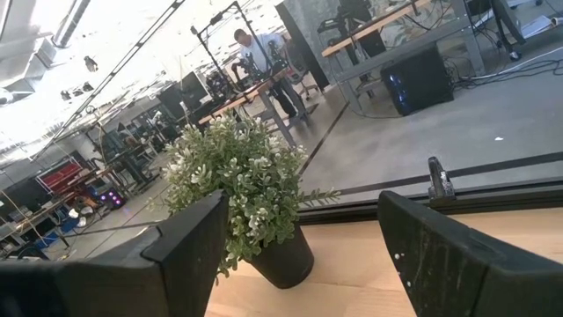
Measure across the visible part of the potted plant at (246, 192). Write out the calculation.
Actual span: about 22.4 cm
Edge pixels: (191, 126), (311, 269)
Span in the image = sqrt((311 - 191)^2 + (269 - 126)^2) = 187 px
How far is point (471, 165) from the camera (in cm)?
141.5
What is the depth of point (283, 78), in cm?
294.5
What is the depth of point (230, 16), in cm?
283.3
